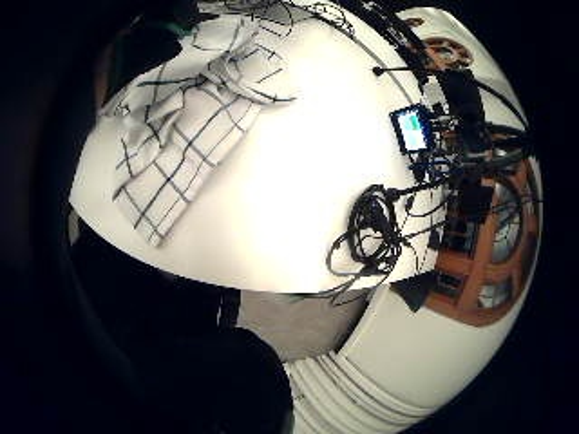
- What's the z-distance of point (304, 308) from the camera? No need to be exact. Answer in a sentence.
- The range from the camera to point (304, 308) is 1197 mm.
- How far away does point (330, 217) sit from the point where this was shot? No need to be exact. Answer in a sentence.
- The scene depth at point (330, 217) is 219 mm.
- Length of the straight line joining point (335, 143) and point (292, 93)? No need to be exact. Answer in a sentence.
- The vector from point (335, 143) to point (292, 93) has a length of 108 mm.
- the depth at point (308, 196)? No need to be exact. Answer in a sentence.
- From where the picture was taken, point (308, 196) is about 199 mm away.
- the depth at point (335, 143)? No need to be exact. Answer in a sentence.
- Along the camera's viewing axis, point (335, 143) is 214 mm out.
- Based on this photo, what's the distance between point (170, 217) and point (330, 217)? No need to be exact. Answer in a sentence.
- Going straight from point (170, 217) to point (330, 217) covers 220 mm.
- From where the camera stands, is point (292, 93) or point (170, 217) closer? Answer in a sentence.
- Of point (292, 93) and point (170, 217), the one in front from the camera's view is point (170, 217).
